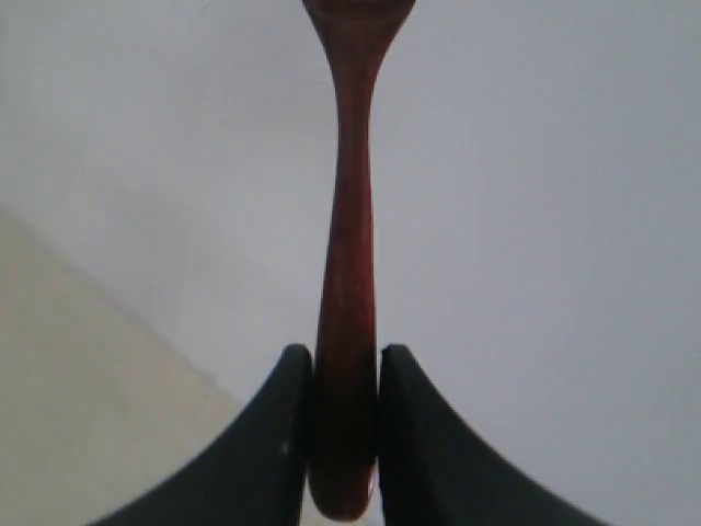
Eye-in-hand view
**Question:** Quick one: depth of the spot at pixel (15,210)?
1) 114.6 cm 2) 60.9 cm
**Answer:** 2

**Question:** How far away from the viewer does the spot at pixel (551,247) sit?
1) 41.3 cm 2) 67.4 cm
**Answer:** 1

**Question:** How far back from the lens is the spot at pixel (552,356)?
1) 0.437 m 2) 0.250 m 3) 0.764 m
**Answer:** 1

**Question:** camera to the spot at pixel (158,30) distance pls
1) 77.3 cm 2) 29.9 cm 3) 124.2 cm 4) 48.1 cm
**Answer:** 4

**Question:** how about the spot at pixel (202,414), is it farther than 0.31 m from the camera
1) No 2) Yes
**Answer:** 2

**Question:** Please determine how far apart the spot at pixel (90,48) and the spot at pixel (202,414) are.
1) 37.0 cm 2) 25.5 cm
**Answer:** 1

